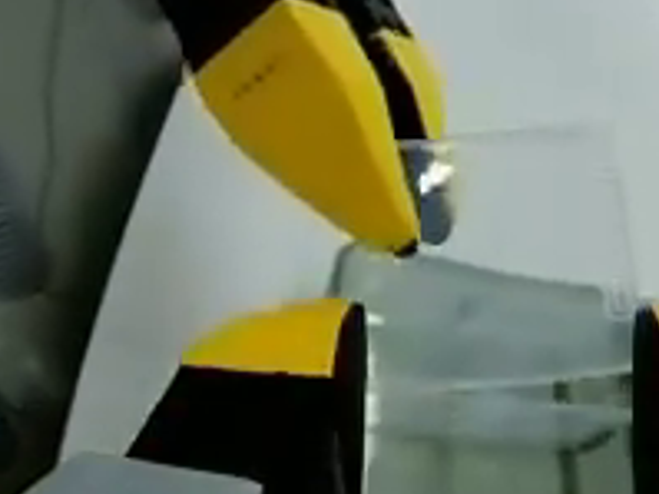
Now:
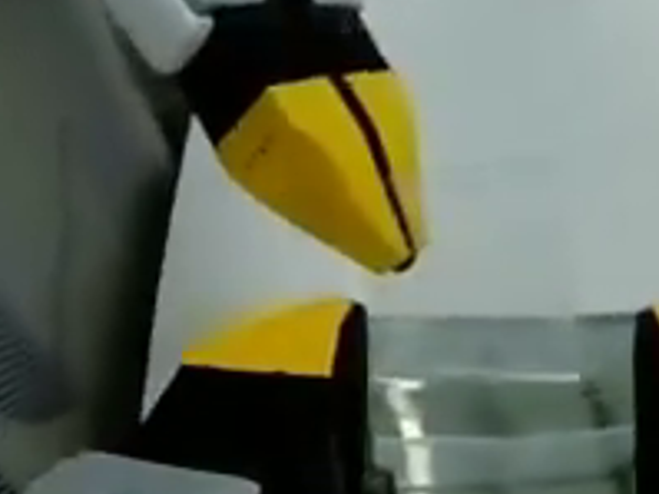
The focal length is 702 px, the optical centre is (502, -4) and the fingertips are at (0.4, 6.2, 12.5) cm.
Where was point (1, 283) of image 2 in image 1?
out of view
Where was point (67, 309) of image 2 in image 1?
[54, 176]
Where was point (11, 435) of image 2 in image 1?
out of view
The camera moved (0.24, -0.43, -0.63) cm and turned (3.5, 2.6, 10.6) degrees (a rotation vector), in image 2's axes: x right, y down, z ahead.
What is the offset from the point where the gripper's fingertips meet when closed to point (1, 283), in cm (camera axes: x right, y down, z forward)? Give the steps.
Match in image 1: out of view, so can't triangulate
Estimated depth ≈ 19.0 cm
Right of the camera ≈ -18.1 cm
Down from the camera ≈ 10.4 cm
From the fingertips = (right, down, depth) - fingertips = (-18.1, 10.4, 19.0) - (0.4, 6.2, 12.5) = (-18.5, 4.2, 6.5) cm
Between the fingers? no
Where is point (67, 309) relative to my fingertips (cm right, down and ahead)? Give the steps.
Match in image 1: (54, 176)
Lens distortion: too large to triangulate
Estimated depth ≈ 22.0 cm
Right of the camera ≈ -17.3 cm
Down from the camera ≈ 12.5 cm
From the fingertips = (right, down, depth) - fingertips = (-17.3, 12.5, 22.0) - (0.4, 6.2, 12.5) = (-17.7, 6.3, 9.5) cm
Between the fingers? no
